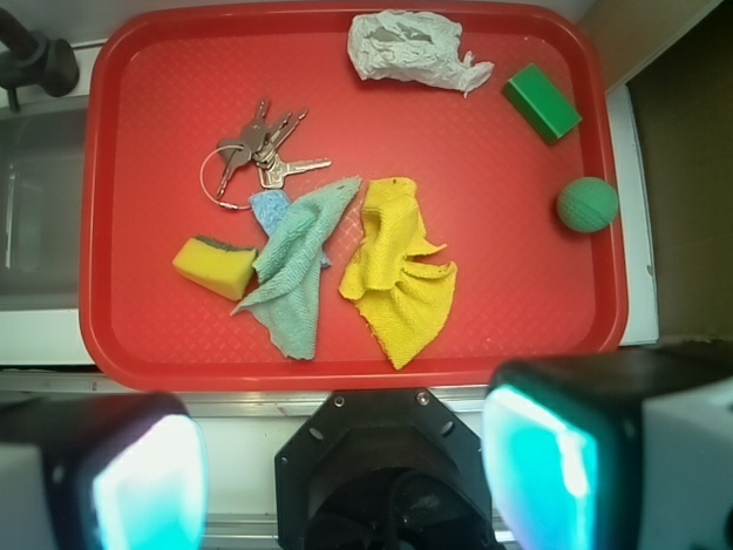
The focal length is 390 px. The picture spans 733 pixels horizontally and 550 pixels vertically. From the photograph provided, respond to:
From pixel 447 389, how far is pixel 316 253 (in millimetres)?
141

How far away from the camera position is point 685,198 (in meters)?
0.287

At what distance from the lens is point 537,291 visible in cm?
30.5

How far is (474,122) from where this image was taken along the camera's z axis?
0.317 metres

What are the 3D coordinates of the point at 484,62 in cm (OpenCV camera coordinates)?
(9.7, -17.4, 31.4)

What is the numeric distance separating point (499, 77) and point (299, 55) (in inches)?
6.60

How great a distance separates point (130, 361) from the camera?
10.83 inches

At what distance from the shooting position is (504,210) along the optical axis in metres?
0.310

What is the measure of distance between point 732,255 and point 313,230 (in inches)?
11.51

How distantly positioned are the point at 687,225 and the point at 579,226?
8.8 cm

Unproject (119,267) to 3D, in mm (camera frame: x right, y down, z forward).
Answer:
(-193, -6, 288)

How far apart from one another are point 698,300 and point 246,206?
350 mm

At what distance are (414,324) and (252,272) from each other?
0.125 m

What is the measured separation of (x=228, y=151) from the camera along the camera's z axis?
0.300 meters

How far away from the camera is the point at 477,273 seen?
303 mm

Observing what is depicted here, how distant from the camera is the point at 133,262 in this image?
0.947ft

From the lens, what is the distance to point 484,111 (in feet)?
1.047

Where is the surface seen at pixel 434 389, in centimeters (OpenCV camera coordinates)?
(5.1, 8.6, 29.0)
